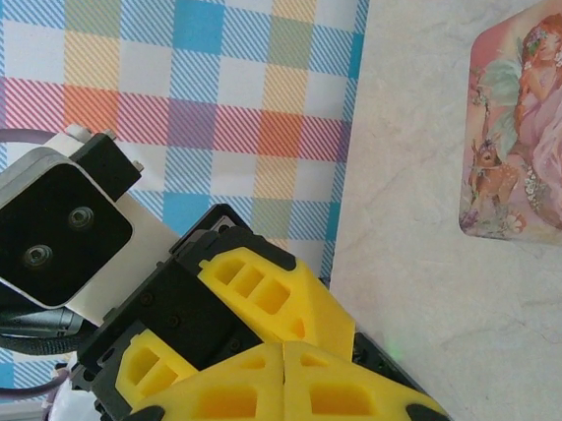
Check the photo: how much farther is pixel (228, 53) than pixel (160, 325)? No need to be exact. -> 57 cm
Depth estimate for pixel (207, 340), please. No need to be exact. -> 17 cm
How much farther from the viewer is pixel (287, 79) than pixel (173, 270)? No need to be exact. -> 61 cm
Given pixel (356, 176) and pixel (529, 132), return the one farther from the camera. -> Pixel (356, 176)
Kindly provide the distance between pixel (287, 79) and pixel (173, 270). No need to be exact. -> 68 cm
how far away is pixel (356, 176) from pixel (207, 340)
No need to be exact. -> 59 cm
